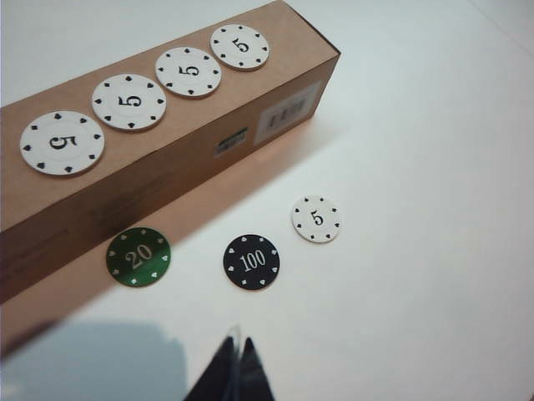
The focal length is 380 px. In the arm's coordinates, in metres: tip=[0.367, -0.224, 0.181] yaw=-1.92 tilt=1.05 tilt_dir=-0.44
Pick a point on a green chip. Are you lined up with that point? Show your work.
Green chip: at (139, 256)
Where the gripper would land, going straight down: (216, 394)
Error right in the image ≈ -0.057 m
Error up in the image ≈ 0.076 m
Image right, in the arm's axes = (cos(yaw), sin(yaw)) = (cos(-1.92), sin(-1.92)) = (-0.342, -0.940)
Image up, in the arm's axes = (-sin(yaw), cos(yaw)) = (0.940, -0.342)
Move = error right × image right + error up × image up = -0.057 × (-0.342, -0.940) + 0.076 × (0.940, -0.342) = (0.091, 0.028) m
Target = tip + move = (0.367, -0.224) + (0.091, 0.028) = (0.458, -0.196) m
Length of the move = √(0.091² + 0.028²) = 0.095 m
Lined up (within 0.02 m)? 0.095 ≥ 0.02, so no
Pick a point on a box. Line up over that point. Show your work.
Box: at (158, 159)
Where the gripper would land, going straight down: (216, 394)
Error right in the image ≈ -0.045 m
Error up in the image ≈ 0.111 m
Image right, in the arm's axes = (cos(yaw), sin(yaw)) = (cos(-1.92), sin(-1.92)) = (-0.342, -0.940)
Image up, in the arm's axes = (-sin(yaw), cos(yaw)) = (0.940, -0.342)
Move = error right × image right + error up × image up = -0.045 × (-0.342, -0.940) + 0.111 × (0.940, -0.342) = (0.120, 0.004) m
Target = tip + move = (0.367, -0.224) + (0.120, 0.004) = (0.487, -0.220) m
Length of the move = √(0.120² + 0.004²) = 0.120 m
Lined up before moving (within 0.02 m)? 0.120 ≥ 0.02, so no
